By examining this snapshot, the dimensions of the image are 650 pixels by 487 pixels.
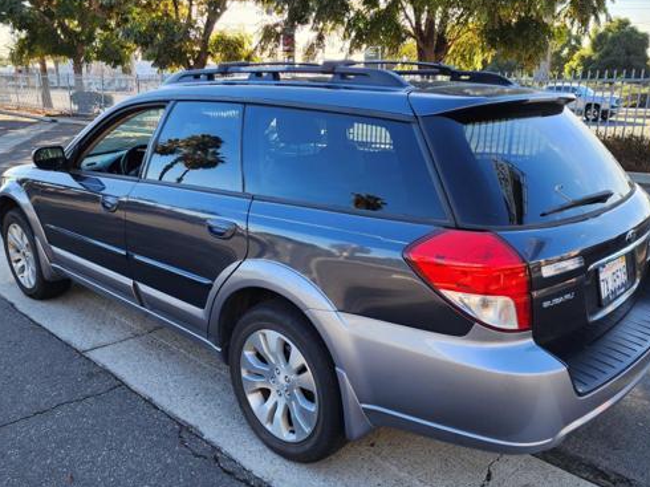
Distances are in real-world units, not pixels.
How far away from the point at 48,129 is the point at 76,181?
723 inches

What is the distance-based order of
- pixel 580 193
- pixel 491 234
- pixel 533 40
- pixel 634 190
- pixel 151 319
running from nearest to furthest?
pixel 491 234 → pixel 580 193 → pixel 634 190 → pixel 151 319 → pixel 533 40

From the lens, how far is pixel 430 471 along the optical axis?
9.10ft

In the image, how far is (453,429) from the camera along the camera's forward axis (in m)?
2.26

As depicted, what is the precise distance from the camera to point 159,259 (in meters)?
3.37

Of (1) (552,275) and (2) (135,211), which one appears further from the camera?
(2) (135,211)

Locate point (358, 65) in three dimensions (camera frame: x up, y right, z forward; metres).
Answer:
(0.97, 0.18, 3.32)

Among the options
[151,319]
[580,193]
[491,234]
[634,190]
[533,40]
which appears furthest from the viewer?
[533,40]

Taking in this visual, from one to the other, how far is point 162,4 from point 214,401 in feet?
51.7

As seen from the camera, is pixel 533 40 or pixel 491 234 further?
pixel 533 40

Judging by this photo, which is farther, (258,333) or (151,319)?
(151,319)

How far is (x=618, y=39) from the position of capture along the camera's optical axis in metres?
58.5

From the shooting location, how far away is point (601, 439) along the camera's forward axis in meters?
3.01

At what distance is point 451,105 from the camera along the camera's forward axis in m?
2.41

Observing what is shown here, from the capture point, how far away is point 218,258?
2.98 m

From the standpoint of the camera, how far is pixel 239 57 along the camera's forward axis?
19060 mm

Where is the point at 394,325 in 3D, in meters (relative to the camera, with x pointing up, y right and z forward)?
(-0.31, 0.26, 2.29)

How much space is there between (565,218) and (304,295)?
3.62 feet

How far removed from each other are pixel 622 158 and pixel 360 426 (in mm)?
10143

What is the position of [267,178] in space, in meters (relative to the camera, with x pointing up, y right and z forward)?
(0.31, -0.27, 2.88)

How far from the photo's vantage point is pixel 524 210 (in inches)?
91.0

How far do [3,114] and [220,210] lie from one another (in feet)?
92.1

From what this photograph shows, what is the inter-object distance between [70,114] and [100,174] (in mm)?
23827
